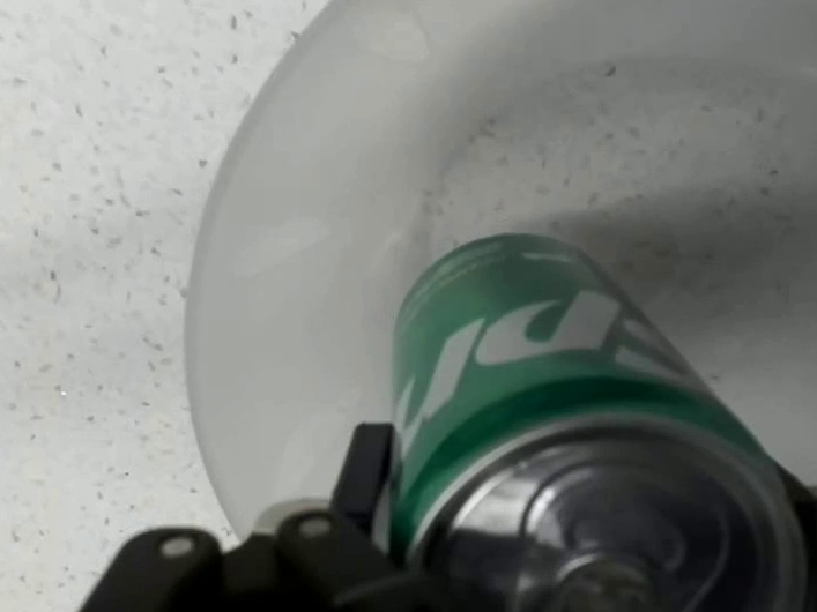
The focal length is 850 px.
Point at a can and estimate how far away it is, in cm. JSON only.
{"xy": [593, 507], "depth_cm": 12.0}
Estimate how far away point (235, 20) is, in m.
0.23
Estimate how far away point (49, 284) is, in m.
0.27
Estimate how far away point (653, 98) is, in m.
0.23
